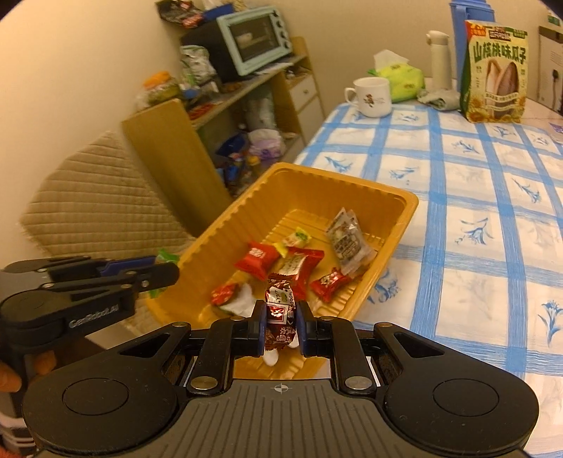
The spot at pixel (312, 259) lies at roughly 30.5 cm from the camera.
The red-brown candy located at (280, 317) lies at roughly 12.8 cm from the camera.
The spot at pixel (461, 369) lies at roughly 5.4 cm from the camera.
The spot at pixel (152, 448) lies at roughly 3.4 cm from the camera.
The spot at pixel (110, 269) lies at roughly 18.5 cm from the camera.
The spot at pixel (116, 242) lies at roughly 74.5 cm from the camera.
